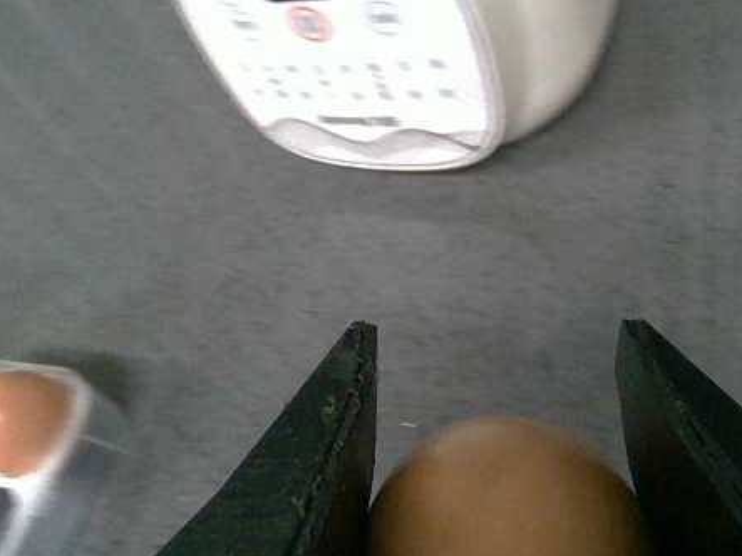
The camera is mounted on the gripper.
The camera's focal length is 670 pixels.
What left-right and up-down translation of the end effector aligns it with the smooth orange-brown egg seen at (10, 419), leaving depth alone? In cm, please. 18.2 cm to the left, 14.9 cm down
How far in front of the end effector tip, along its axis, is the smooth orange-brown egg seen at (10, 419)? In cm, please. 11.4 cm
